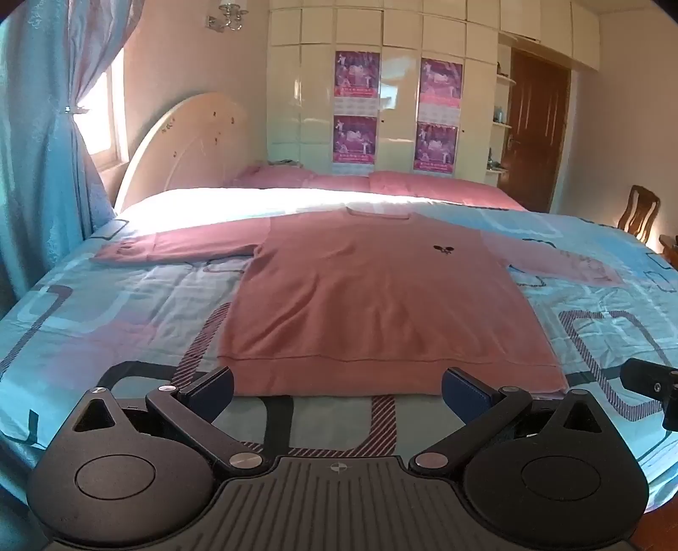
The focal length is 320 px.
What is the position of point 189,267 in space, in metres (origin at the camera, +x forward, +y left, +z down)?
(0.547, 0.276, -0.055)

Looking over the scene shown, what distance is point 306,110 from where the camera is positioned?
96.58 inches

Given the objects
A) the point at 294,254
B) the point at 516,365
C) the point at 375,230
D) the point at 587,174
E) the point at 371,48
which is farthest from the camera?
the point at 587,174

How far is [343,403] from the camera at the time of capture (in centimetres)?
33.4

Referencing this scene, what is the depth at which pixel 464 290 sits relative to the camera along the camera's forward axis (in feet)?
1.728

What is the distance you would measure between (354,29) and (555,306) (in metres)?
2.702

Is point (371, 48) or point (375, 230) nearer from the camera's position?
point (375, 230)

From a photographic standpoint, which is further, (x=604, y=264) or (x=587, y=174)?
(x=587, y=174)

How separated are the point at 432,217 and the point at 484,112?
7.889 ft

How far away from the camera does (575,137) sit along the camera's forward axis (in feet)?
8.251

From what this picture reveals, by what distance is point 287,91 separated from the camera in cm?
234.8

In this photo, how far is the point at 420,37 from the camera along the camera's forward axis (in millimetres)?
1966

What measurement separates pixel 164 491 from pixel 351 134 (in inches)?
115.46

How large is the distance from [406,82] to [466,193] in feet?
4.157

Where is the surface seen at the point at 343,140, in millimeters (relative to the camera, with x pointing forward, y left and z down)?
(2607, -35, -1389)

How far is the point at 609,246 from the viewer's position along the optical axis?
0.713m

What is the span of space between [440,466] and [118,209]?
118.5cm

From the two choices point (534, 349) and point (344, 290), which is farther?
point (344, 290)

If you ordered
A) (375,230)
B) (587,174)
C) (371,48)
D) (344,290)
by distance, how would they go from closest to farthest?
(344,290), (375,230), (371,48), (587,174)

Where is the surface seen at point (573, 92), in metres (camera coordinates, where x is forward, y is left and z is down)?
(2.280, -2.619, -2.289)

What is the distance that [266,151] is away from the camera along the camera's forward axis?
2584 mm

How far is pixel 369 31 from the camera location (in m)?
1.971

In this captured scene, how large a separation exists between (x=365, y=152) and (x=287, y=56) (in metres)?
1.135
